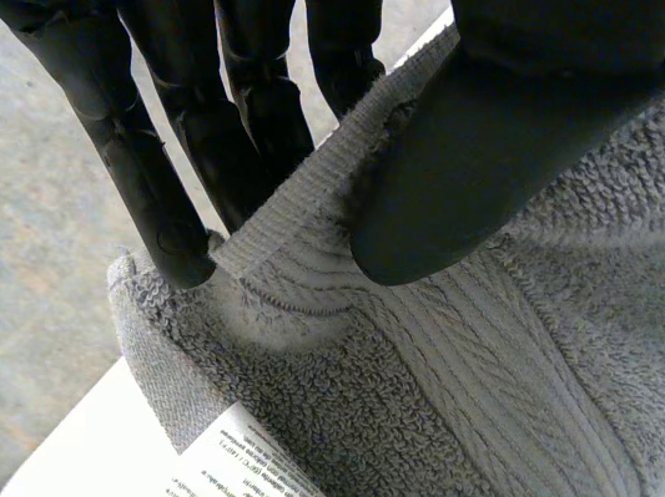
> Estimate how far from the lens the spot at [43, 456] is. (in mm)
592 millimetres
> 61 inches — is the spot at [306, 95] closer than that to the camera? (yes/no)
yes
